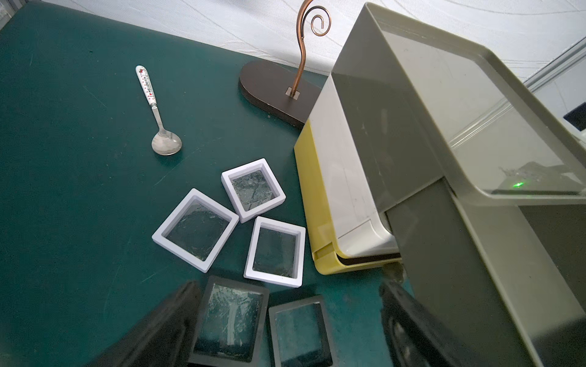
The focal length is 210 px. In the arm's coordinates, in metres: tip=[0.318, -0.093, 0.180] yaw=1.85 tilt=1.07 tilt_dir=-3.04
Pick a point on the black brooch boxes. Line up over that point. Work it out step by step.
Black brooch boxes: at (230, 318)
Spot straight below the gripper: (246, 309)
Offset right in the picture ≈ -0.016 m
Offset up in the picture ≈ -0.008 m
Picture right, in the arm's axes = (cos(yaw), sin(yaw)) = (cos(1.85), sin(1.85)) = (-0.276, 0.961)
Picture up, in the arm's axes = (-sin(yaw), cos(yaw)) = (-0.961, -0.276)
Move = offset right × picture right + offset up × picture up = -0.016 × (-0.276, 0.961) + (-0.008) × (-0.961, -0.276) = (0.012, -0.013) m
Goal = tip + move = (0.318, -0.093) + (0.012, -0.013) = (0.330, -0.106) m
Distance to move = √(0.012² + (-0.013)²) = 0.018 m
Already lined up (within 0.02 m)? 0.018 < 0.02, so yes
